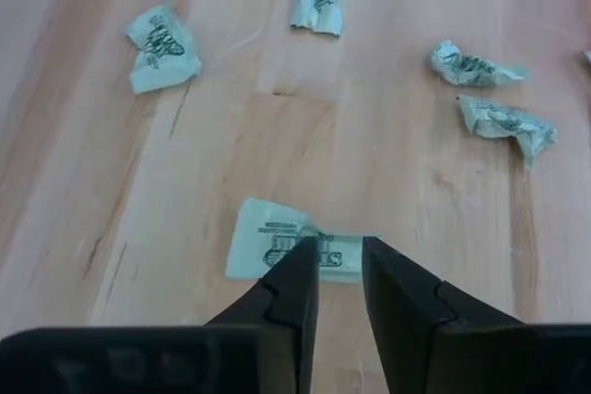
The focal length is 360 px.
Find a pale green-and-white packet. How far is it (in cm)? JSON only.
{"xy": [465, 70], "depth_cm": 18.2}
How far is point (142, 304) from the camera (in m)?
0.149
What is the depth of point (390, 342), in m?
0.081
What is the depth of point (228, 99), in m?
0.181
